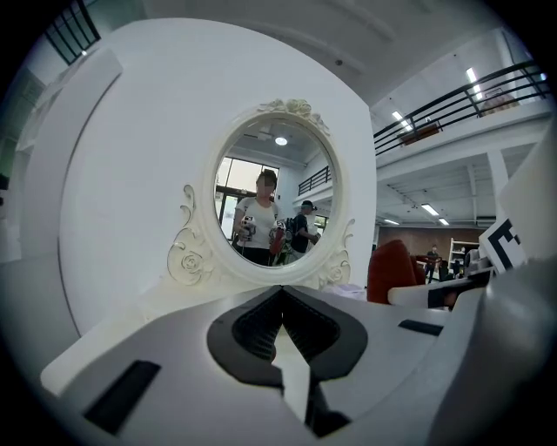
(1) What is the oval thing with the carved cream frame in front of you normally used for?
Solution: Looking at one's reflection.
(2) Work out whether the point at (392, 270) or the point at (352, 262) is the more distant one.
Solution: point at (352, 262)
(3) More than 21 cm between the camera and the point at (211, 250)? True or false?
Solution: True.
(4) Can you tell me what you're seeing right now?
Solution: I see my black-tipped gripper in front of an ornate white-framed oval mirror reflecting two people, in a large room with an upper level behind a railing.
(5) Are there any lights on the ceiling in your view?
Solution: Yes, there are lit ceiling lights on the right.
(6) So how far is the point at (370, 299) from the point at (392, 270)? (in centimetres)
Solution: 5.0
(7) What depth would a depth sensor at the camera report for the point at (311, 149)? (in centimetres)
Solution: 49.7
